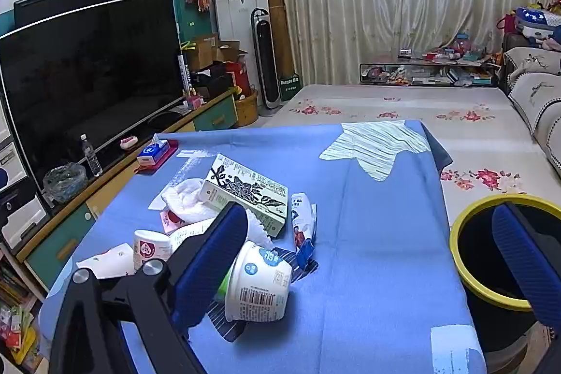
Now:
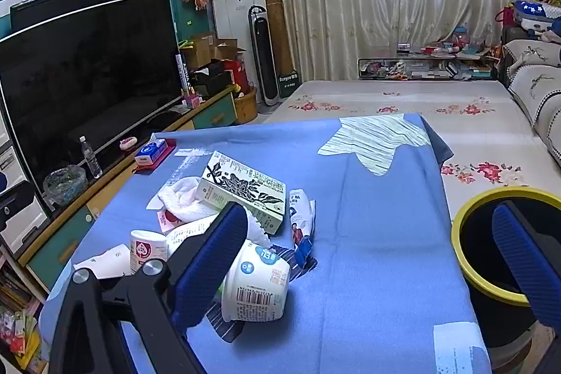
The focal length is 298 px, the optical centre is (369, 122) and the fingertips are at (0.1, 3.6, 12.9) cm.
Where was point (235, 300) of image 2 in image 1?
[239, 300]
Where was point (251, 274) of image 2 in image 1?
[255, 275]
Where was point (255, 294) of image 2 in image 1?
[258, 294]
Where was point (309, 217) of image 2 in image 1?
[311, 221]
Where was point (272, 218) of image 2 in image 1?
[274, 220]
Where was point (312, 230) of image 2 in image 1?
[314, 233]
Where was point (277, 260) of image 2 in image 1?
[279, 262]
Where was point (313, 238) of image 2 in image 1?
[314, 241]
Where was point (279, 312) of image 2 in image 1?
[280, 312]
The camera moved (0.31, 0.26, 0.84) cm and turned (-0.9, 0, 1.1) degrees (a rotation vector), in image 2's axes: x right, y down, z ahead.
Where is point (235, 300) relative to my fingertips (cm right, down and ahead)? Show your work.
Same point in image 1: (239, 300)
Lens distortion: too large to triangulate
Depth ≈ 20.6 cm
Right of the camera ≈ -11.7 cm
Down from the camera ≈ 15.5 cm
From the fingertips = (right, down, depth) - fingertips = (-11.7, 15.5, 20.6) - (0.1, 3.6, 12.9) = (-11.8, 11.9, 7.7) cm
Between the fingers? no
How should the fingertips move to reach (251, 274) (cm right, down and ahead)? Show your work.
Same point in image 1: (255, 275)
Lens distortion: too large to triangulate
Depth ≈ 22.1 cm
Right of the camera ≈ -10.3 cm
Down from the camera ≈ 13.2 cm
From the fingertips = (right, down, depth) - fingertips = (-10.3, 13.2, 22.1) - (0.1, 3.6, 12.9) = (-10.4, 9.6, 9.2) cm
Between the fingers? no
